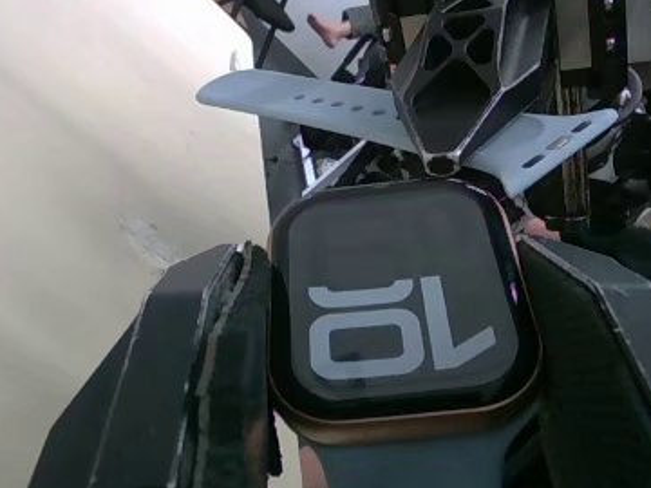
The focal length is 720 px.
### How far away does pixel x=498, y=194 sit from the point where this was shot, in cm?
Pixel x=498, y=194 sits about 12.5 centimetres away.

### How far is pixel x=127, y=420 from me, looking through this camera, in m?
It's roughly 0.063 metres from the lens.

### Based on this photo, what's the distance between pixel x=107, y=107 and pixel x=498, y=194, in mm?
My estimate is 286 millimetres.

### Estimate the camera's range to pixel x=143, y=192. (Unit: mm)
335 millimetres from the camera.

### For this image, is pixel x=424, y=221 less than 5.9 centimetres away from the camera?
No.

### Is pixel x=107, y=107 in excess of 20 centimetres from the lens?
Yes.

